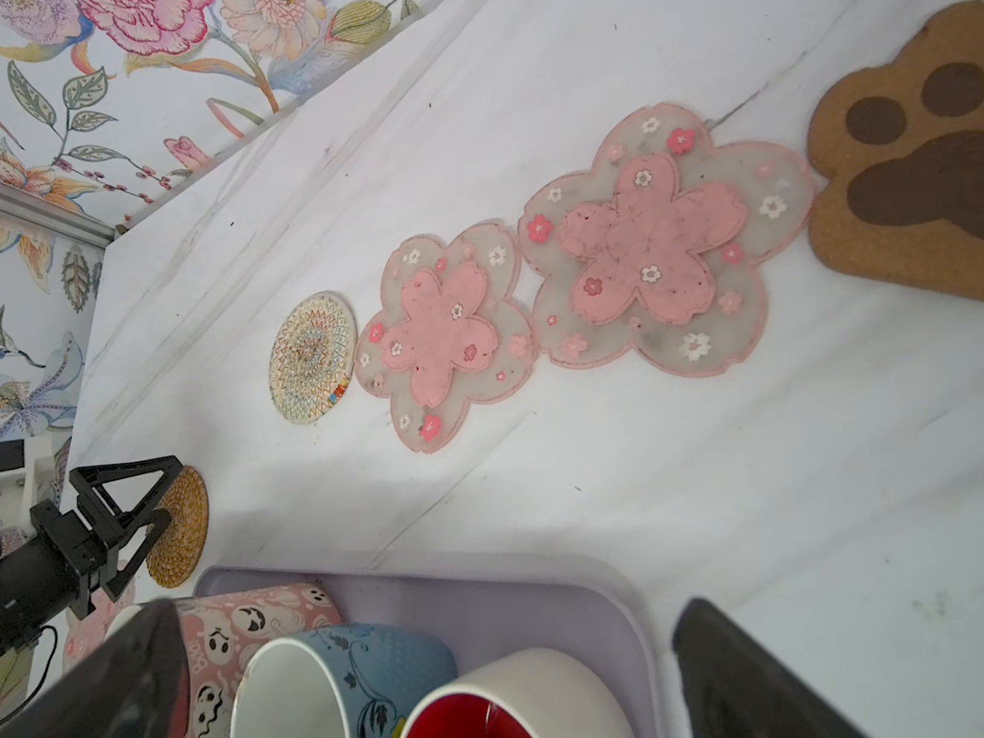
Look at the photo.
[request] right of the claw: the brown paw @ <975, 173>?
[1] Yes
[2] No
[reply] 1
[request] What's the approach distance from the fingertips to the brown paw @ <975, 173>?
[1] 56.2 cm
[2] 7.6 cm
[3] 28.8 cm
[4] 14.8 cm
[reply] 4
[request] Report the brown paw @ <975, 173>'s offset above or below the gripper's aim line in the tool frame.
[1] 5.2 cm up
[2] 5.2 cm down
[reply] 1
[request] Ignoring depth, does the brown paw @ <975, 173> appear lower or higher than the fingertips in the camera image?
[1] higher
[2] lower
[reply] 1
